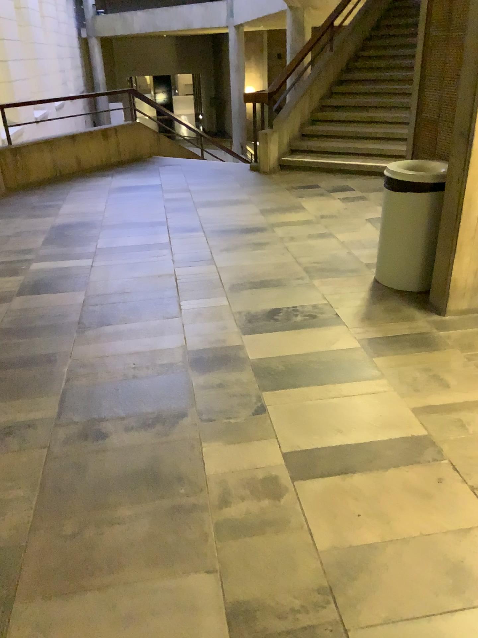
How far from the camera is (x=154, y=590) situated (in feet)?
5.03

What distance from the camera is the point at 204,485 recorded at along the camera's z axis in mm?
1896

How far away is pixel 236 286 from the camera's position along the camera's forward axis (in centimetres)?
350

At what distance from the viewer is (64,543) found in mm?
1693

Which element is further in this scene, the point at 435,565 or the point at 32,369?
the point at 32,369

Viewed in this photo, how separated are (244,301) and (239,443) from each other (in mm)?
1328

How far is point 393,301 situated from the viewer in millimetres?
3229

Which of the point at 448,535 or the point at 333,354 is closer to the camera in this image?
the point at 448,535

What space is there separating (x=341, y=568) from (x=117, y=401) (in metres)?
1.23

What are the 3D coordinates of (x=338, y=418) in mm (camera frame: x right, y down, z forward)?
(423, 448, 2217)

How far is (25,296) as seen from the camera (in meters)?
3.48

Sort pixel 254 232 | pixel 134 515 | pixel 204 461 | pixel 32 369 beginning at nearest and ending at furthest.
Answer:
pixel 134 515, pixel 204 461, pixel 32 369, pixel 254 232

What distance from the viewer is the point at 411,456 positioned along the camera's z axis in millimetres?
1996

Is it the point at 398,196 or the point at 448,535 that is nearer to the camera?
the point at 448,535

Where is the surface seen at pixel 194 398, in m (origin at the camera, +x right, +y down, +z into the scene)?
(-0.20, 0.39, 2.38)

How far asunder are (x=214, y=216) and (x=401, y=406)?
3.08 meters

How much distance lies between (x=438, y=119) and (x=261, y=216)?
1860 mm

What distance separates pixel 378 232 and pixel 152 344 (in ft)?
5.35

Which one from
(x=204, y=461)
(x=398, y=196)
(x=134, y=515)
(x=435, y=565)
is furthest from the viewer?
(x=398, y=196)

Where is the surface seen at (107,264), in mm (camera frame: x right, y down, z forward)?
(-983, -359, 3963)

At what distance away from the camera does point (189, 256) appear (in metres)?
4.03

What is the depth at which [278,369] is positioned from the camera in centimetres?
257

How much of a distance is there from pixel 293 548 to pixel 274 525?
0.10 metres
